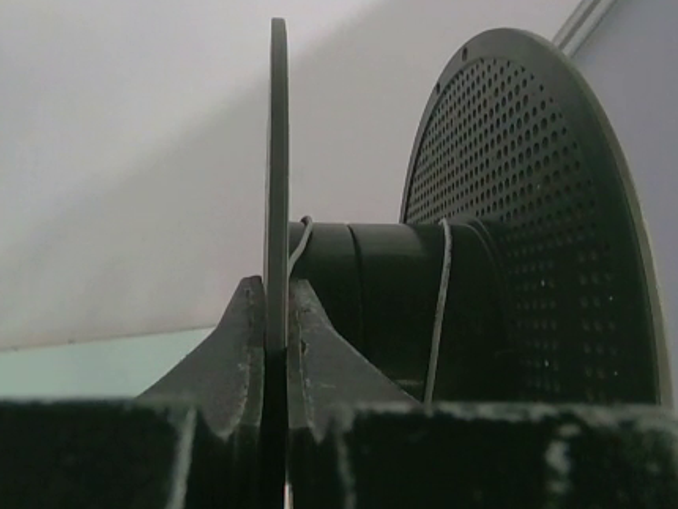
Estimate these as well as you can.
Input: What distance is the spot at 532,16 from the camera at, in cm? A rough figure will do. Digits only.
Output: 77
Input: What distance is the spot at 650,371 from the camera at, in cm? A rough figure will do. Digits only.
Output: 12
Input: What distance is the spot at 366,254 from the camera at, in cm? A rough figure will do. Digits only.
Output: 18
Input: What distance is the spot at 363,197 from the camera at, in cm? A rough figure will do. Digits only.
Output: 87
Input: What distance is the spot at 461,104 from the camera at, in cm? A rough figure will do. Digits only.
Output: 20
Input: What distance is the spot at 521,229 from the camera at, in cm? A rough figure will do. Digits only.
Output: 16
